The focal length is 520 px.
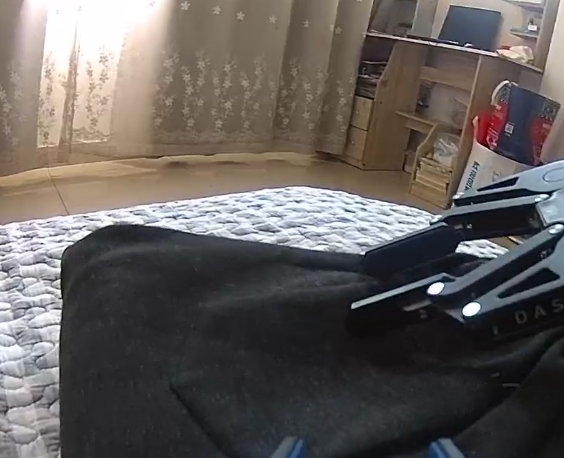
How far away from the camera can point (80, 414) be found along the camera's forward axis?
17.9 centimetres

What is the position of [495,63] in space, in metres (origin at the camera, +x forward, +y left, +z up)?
(1.979, -0.860, 0.735)

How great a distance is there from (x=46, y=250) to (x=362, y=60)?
244.2cm

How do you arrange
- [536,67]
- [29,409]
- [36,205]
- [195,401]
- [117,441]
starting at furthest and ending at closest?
[536,67] → [36,205] → [29,409] → [195,401] → [117,441]

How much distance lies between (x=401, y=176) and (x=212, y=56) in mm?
1130

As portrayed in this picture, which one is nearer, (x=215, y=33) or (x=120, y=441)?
(x=120, y=441)

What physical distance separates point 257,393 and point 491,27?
2558 millimetres

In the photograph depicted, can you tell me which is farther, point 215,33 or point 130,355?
point 215,33

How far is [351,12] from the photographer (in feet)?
8.034

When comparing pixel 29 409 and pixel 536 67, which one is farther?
pixel 536 67

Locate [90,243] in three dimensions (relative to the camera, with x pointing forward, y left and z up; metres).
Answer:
(0.271, 0.105, -0.004)

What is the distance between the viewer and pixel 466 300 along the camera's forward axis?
0.686 ft

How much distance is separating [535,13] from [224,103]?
1.465 m

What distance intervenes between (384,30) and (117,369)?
2.782 meters

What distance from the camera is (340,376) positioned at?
20.8 cm

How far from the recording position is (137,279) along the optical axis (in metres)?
0.248

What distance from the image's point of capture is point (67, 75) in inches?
74.97

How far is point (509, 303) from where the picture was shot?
18.6cm

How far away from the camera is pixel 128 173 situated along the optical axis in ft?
7.112

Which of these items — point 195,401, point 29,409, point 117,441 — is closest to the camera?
point 117,441

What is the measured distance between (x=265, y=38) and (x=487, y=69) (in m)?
0.987

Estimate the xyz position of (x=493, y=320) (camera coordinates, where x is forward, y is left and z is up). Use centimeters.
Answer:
(18.9, -8.3, -3.5)

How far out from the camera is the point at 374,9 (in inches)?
101.61
